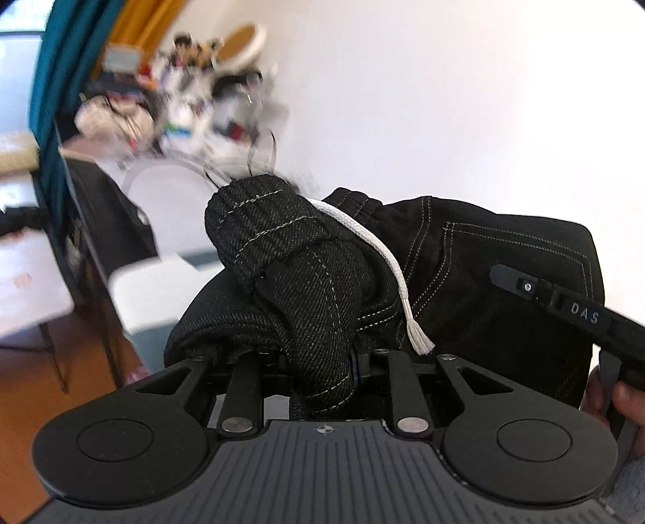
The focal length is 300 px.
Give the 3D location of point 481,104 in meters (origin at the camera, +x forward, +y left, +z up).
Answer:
(0.583, -0.379, 0.398)

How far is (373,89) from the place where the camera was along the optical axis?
697 millimetres

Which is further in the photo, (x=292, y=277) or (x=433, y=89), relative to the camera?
(x=433, y=89)

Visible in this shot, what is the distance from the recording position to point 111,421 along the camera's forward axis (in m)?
0.05

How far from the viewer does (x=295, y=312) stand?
0.10 meters

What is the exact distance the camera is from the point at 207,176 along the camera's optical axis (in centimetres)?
61.7

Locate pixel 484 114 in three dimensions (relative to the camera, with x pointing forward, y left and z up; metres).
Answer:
(0.587, -0.384, 0.371)

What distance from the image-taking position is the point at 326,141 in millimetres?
795

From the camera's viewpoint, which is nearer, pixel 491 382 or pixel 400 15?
pixel 491 382

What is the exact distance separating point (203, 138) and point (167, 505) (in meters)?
0.89

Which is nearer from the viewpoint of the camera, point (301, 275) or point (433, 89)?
point (301, 275)

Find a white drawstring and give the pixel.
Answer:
(387, 262)

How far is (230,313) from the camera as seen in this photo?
0.11 meters

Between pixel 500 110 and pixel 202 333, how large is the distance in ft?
2.53

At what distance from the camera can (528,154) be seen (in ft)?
1.83

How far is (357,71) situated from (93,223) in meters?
0.73

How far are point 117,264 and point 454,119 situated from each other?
29.64 inches

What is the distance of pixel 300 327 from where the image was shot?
100 millimetres
